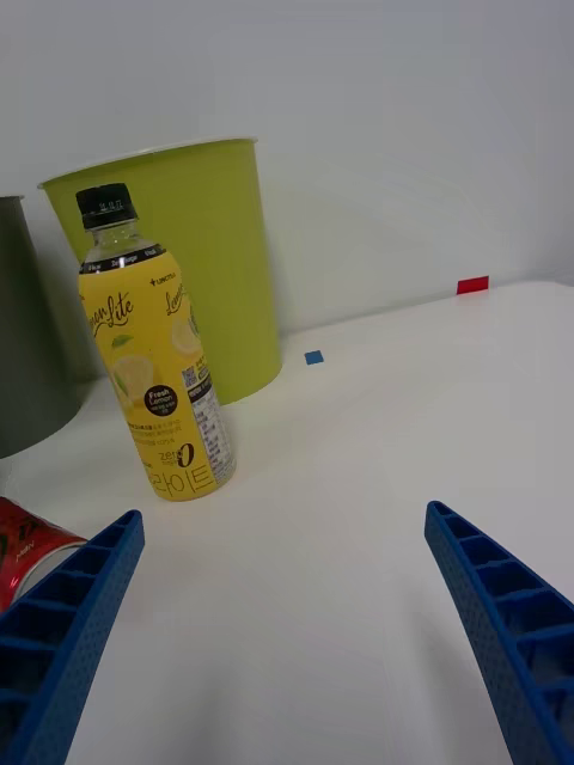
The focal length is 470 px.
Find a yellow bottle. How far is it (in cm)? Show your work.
Pixel: (160, 360)
Endpoints: (99, 188), (198, 497)
Size in pixels = √((198 - 99)² + (497 - 188)²) = 324 px
Actual size ≈ 20.5 cm
Depth = focal length · actual size / size in pixels = 470 · 20.5 / 324 = 29.7 cm
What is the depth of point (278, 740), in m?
0.176
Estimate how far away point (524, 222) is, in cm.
60.8
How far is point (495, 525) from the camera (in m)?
0.252
